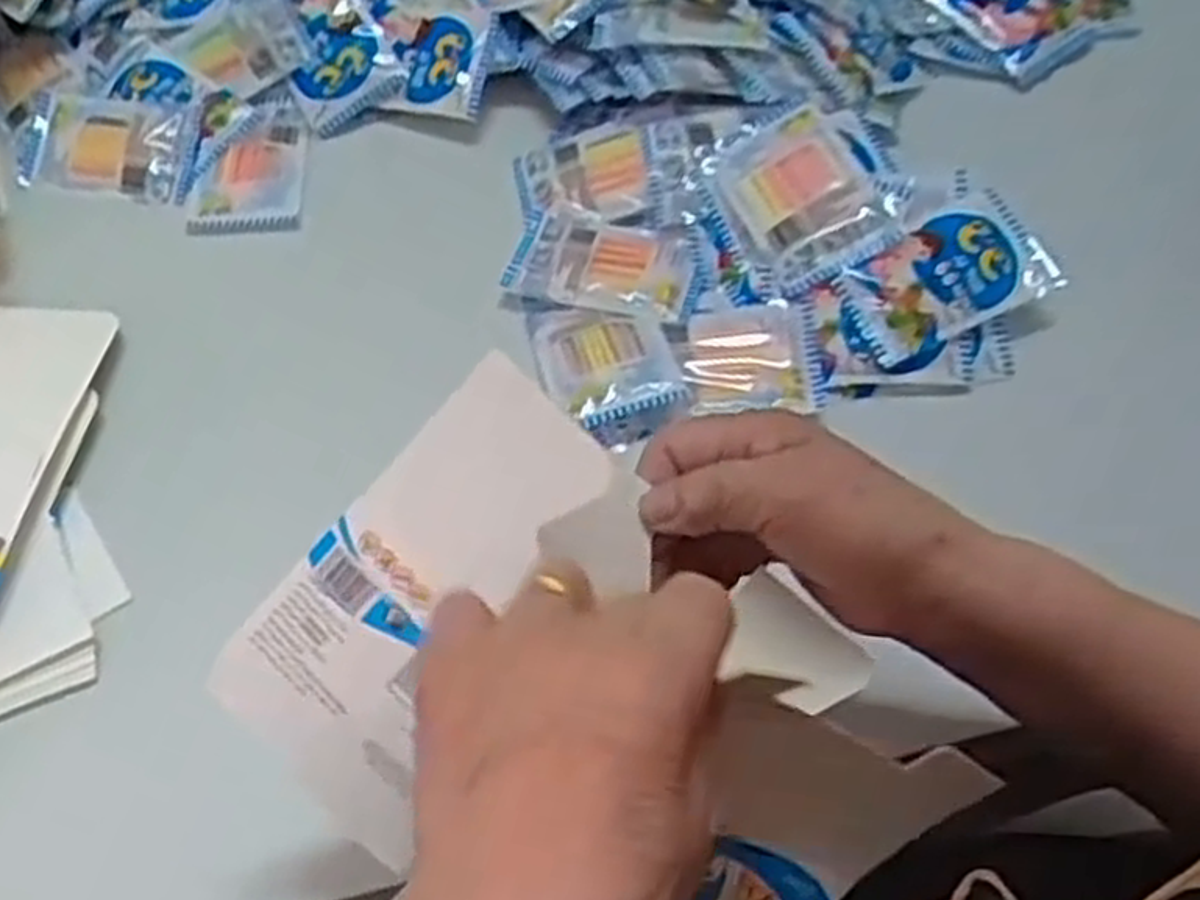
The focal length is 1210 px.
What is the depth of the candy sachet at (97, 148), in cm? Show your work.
Opposite edges: (16, 140), (192, 158)
Real size ~ 10.4 cm
Size in the image = sqrt((192 - 16)**2 + (158 - 140)**2) = 177 px
Distance = focal length * real size / size in the image = 1210 * 10.4 / 177 = 71.1 cm
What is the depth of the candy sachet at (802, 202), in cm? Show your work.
Opposite edges: (710, 245), (877, 141)
Real size ~ 10.1 cm
Size in the image = sqrt((877 - 710)**2 + (245 - 141)**2) = 197 px
Distance = focal length * real size / size in the image = 1210 * 10.1 / 197 = 62.0 cm
